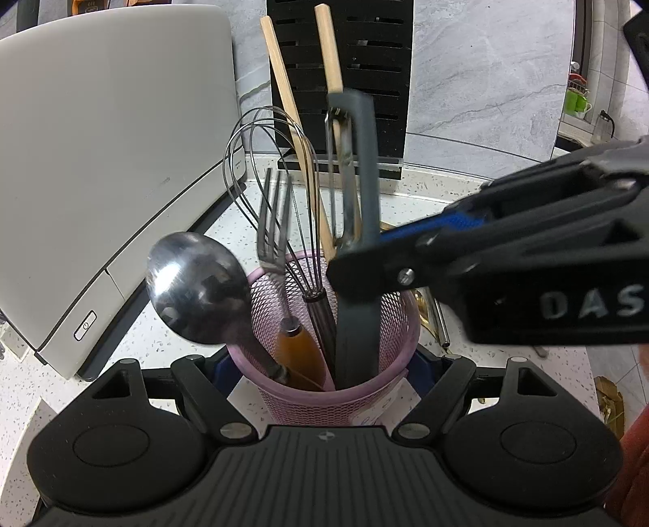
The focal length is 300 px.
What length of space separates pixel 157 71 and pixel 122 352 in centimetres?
26.0

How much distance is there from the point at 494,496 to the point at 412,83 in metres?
0.393

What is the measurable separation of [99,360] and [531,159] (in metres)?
0.550

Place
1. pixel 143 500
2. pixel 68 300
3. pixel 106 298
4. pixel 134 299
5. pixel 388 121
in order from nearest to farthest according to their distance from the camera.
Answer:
pixel 143 500 < pixel 68 300 < pixel 106 298 < pixel 134 299 < pixel 388 121

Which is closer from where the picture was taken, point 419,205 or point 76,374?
point 76,374

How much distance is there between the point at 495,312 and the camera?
5.4 cm

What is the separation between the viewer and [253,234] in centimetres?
34.3

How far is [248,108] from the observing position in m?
0.376

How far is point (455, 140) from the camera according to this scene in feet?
1.123

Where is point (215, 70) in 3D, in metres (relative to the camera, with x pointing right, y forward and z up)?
(-0.127, 0.289, 0.239)

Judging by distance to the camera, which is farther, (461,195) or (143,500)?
(461,195)

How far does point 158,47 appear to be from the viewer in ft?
0.627

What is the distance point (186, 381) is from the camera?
3.15 inches

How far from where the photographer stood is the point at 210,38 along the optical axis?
10.05 inches

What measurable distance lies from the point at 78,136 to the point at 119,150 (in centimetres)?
4.8

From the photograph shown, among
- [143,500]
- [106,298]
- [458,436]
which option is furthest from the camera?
[106,298]

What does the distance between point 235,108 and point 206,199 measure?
136 millimetres

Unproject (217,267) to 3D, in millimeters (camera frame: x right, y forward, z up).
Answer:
(-36, 102, 1)

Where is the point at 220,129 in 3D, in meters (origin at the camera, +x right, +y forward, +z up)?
(-0.127, 0.340, 0.178)

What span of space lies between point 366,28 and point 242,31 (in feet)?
0.568

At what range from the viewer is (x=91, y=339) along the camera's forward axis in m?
0.201

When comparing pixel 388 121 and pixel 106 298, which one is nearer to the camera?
pixel 106 298

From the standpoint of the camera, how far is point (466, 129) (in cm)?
32.8
